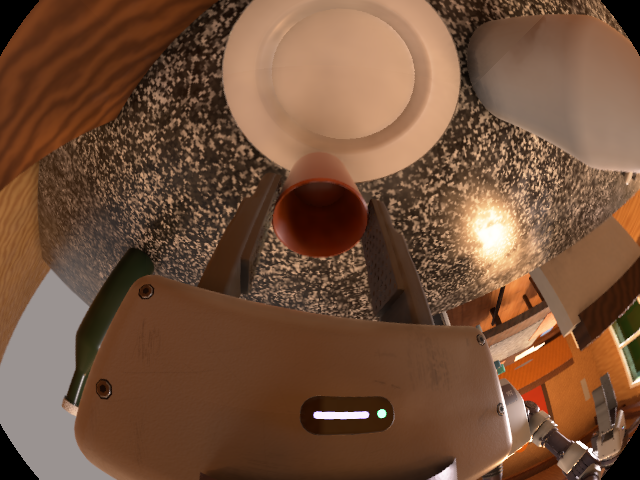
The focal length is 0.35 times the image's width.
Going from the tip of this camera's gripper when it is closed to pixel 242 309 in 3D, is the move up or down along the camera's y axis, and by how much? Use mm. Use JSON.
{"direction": "down", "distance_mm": 45}

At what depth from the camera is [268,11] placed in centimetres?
11.2

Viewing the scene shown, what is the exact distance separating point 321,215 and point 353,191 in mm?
61

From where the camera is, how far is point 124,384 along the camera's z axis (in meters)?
0.023

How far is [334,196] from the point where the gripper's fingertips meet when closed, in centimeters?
3.2

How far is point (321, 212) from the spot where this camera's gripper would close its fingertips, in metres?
0.031

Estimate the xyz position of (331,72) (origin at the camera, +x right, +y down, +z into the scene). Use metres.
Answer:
(0.010, -0.150, 0.160)

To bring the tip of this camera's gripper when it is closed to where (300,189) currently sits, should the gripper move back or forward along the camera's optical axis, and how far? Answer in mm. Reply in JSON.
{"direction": "forward", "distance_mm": 25}

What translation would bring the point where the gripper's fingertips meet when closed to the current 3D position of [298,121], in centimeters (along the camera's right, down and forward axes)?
(-2.3, -8.3, 4.8)

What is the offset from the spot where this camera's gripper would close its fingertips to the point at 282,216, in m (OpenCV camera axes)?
(-0.026, 0.015, -0.003)

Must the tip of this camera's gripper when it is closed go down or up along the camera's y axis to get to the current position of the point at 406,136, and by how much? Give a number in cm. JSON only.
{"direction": "up", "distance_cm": 7.0}

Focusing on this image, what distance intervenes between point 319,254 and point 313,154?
0.071 meters

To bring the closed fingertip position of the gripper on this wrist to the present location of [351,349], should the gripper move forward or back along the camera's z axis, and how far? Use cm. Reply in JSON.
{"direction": "back", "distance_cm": 9.9}

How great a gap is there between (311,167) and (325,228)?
5.0cm

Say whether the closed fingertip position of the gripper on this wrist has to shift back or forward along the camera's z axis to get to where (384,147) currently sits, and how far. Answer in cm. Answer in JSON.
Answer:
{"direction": "forward", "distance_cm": 5.3}

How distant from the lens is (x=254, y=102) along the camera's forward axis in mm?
169

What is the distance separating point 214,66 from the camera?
0.154 metres

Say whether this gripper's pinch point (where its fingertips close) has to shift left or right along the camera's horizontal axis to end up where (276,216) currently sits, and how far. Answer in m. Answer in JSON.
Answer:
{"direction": "left", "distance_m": 0.027}

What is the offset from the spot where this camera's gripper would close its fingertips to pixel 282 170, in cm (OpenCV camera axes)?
(-4.3, -4.6, 8.8)

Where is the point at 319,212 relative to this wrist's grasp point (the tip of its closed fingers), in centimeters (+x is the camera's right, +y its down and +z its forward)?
(-0.2, 0.8, 3.0)
